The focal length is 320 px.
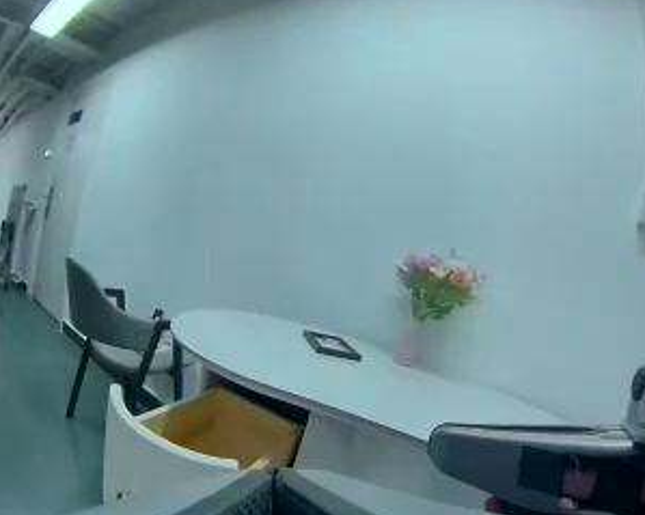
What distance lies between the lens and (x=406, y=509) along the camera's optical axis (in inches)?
2.58

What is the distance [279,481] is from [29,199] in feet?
14.087

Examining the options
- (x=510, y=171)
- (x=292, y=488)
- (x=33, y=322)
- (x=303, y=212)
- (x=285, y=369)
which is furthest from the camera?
(x=33, y=322)

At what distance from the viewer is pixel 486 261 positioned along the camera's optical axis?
926 mm

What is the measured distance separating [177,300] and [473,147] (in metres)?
1.374

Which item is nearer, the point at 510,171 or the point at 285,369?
the point at 285,369

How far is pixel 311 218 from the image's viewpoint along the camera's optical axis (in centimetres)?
120.1

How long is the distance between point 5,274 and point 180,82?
9.853 feet

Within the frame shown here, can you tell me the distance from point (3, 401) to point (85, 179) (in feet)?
5.928

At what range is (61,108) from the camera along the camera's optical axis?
2772 millimetres

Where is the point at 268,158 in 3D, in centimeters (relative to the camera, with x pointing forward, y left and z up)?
(134.1, 21.6, 41.7)

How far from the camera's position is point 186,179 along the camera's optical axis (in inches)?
61.84

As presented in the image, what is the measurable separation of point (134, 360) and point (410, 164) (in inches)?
48.18

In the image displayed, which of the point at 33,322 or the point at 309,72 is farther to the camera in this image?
the point at 33,322

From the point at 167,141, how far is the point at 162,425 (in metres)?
1.657

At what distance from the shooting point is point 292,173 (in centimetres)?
127.3

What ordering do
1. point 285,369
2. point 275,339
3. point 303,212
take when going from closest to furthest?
point 285,369 < point 275,339 < point 303,212

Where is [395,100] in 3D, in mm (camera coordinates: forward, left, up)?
(1133, -265, 558)

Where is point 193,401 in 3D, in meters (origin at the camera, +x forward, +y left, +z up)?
(0.589, 0.263, -0.295)

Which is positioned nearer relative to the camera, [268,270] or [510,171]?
[510,171]

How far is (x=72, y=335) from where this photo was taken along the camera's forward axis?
2031 millimetres

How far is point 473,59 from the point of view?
1.033 m

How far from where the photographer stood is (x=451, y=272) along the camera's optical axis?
820mm
